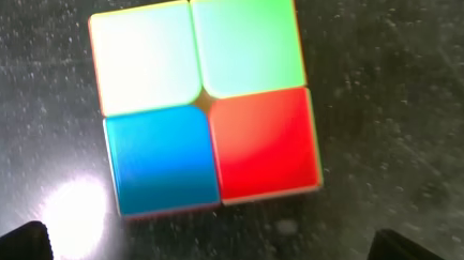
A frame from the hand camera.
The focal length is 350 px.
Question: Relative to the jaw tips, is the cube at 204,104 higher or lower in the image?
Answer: higher

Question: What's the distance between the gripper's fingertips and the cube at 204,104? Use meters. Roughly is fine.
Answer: 0.04 m

